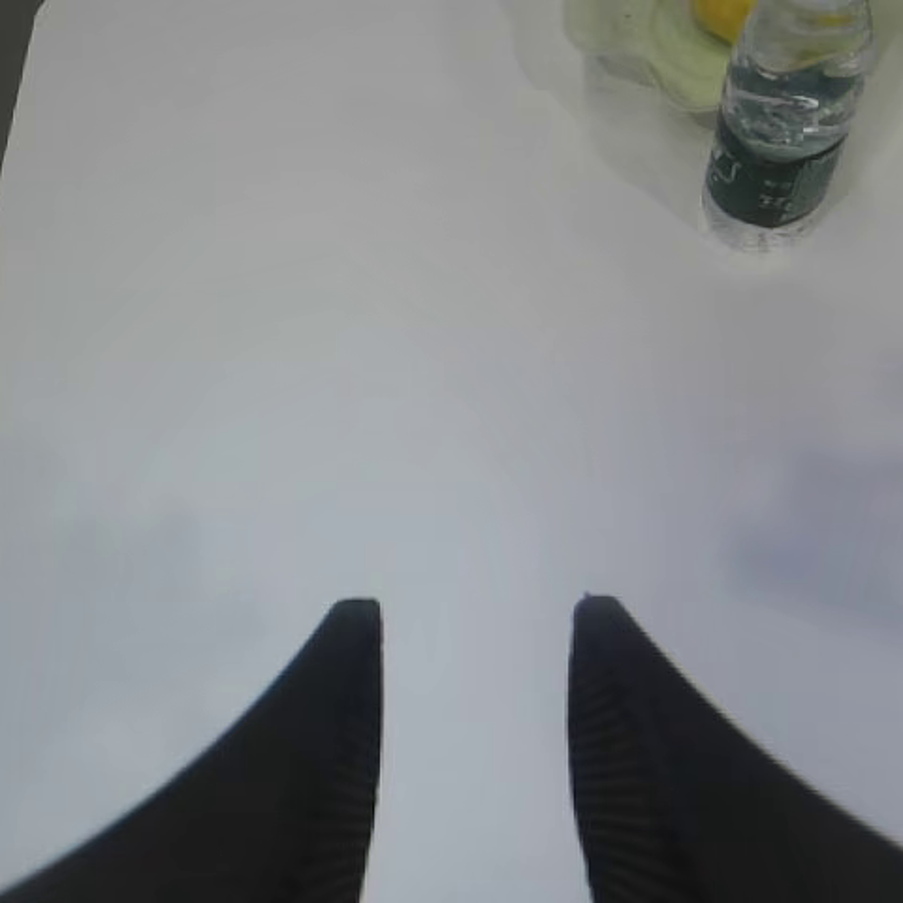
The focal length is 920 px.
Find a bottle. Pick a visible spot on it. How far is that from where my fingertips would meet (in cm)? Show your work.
Where the fingertips would meet: pixel (476, 664), depth ≈ 12.0 cm
Bottle: pixel (802, 55), depth ≈ 38.5 cm
Ahead = object depth - fingertip depth = 38.5 - 12.0 = 26.5 cm
Right of the fingertips ≈ 13.9 cm
Down from the fingertips ≈ -18.2 cm
Distance = √(ahead² + right² + down²) = √(26.5² + 13.9² + (-18.2)²) = 35.0 cm
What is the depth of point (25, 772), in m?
0.435
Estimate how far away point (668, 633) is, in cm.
42.2
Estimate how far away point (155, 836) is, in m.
0.069
